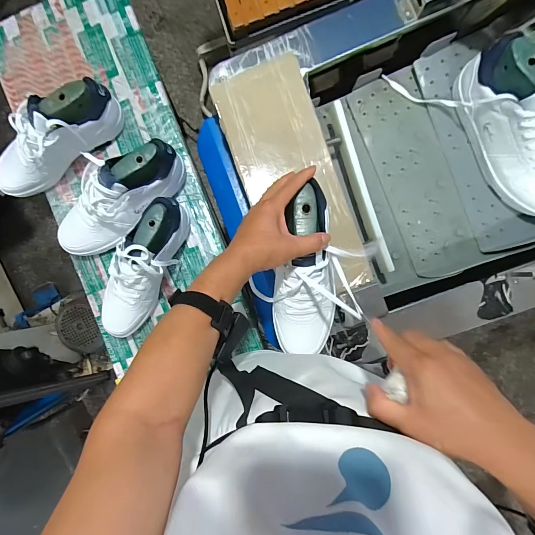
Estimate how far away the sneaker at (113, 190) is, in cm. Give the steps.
Opposite edges: (58, 242), (172, 147)
Physical size across the line of sight ≈ 28.4 cm
Size in the image = √((172 − 58)² + (242 − 147)²) = 148 px
Focal length ≈ 320 px
Distance from the camera = focal length × physical size ÷ size in the image = 320 × 28.4 ÷ 148 = 61.4 cm
